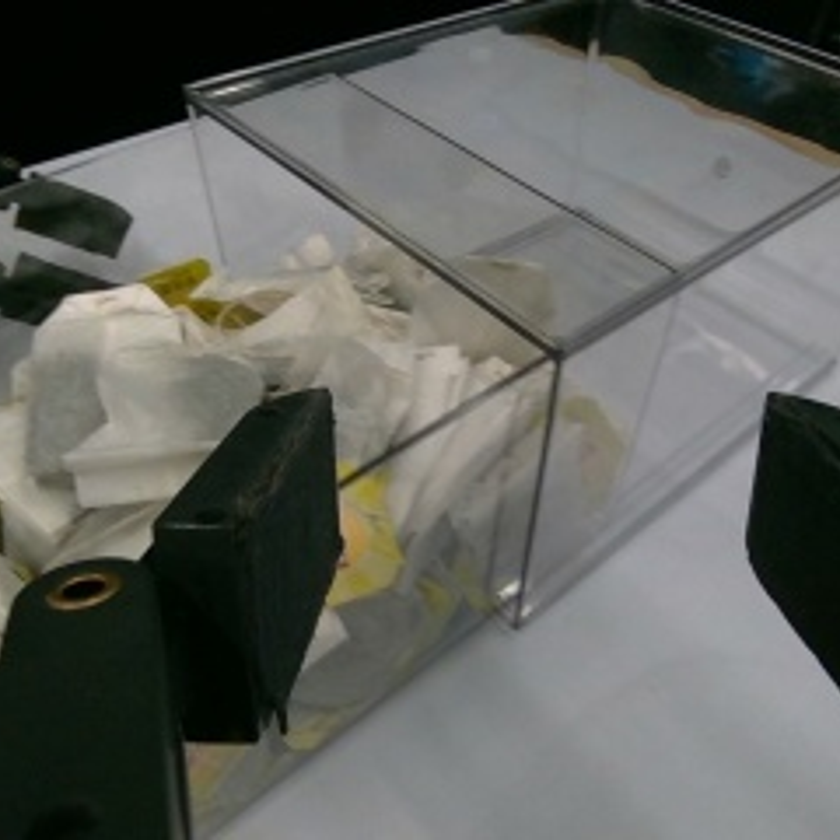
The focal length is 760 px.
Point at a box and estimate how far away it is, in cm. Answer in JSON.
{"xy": [365, 260], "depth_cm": 21.7}
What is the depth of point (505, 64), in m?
0.299
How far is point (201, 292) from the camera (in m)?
0.232
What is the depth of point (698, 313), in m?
0.188
